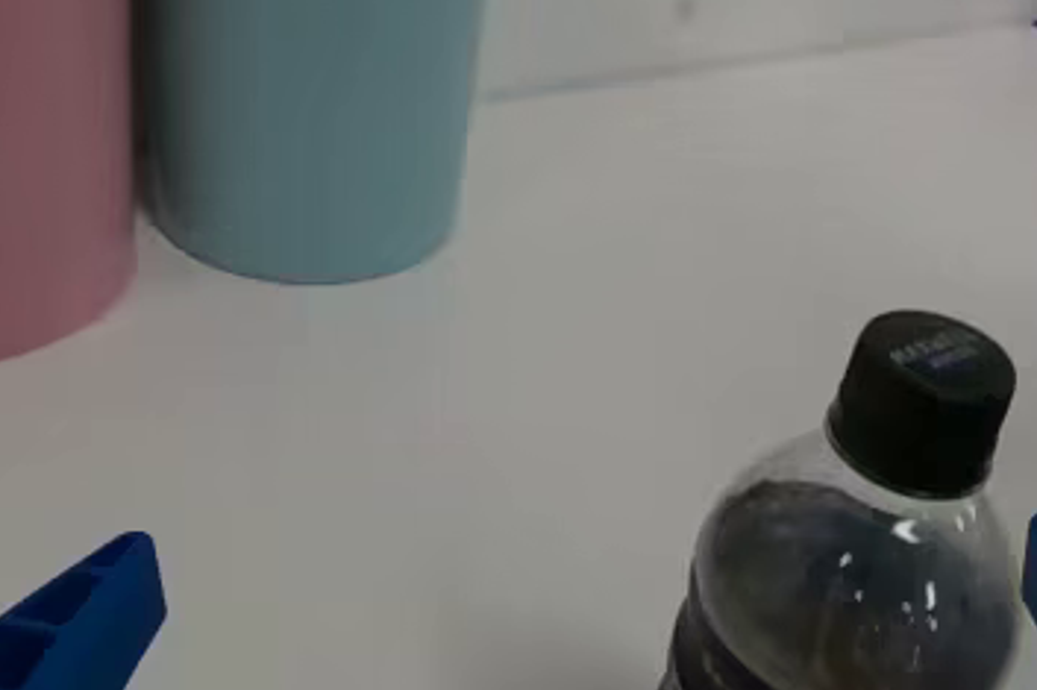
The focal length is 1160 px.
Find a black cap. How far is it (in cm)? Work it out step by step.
Pixel: (923, 394)
Edges: (845, 378), (1001, 430)
Apparent size = √((1001 − 845)² + (430 − 378)²) = 164 px
Actual size ≈ 2.9 cm
Depth = focal length × actual size / apparent size = 1160 × 2.9 / 164 = 20.5 cm
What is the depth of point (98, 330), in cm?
47.4
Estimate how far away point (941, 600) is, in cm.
21.7
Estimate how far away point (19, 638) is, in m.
0.122
